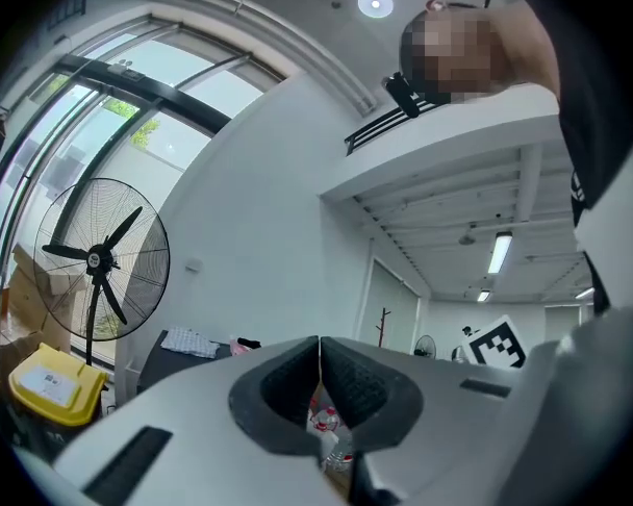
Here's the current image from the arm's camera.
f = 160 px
Between the spot at pixel [201, 168] and the spot at pixel [402, 204], the more distant from the lens is the spot at pixel [402, 204].
Comparing the spot at pixel [355, 157] and the spot at pixel [370, 232], the smaller distance from the camera belongs to the spot at pixel [355, 157].
From the lens, the spot at pixel [370, 183] is about 1.46m away.
